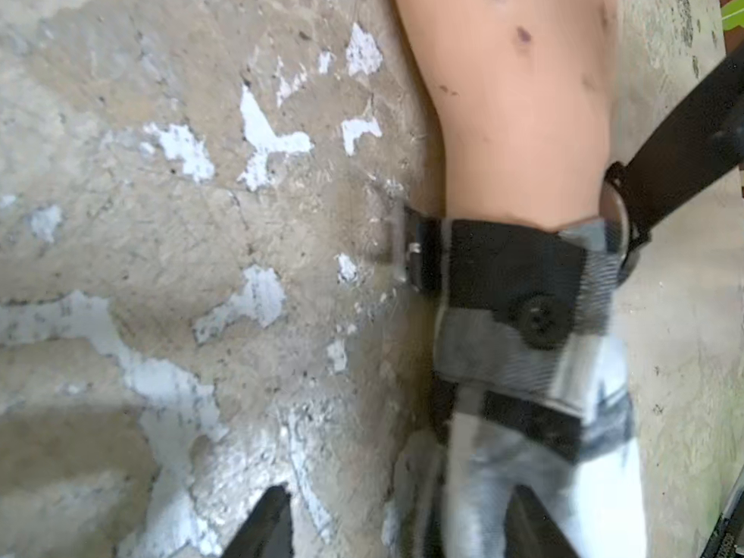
Lining my fingers up with the plaid sleeve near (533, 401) takes a sideways move of 34 mm to the right.
The approach-axis offset between the TCP and the plaid sleeve is 38 mm.
